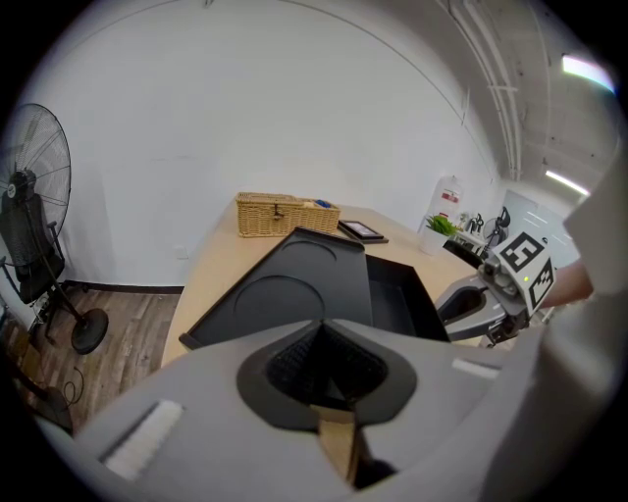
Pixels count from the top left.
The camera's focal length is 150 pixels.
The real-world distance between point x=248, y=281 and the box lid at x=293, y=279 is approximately 4.9 cm.
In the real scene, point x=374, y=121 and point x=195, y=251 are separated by 147.1 cm, point to point.
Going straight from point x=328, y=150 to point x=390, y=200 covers 67.7 cm.
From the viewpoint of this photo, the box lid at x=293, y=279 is 16.2 cm away.
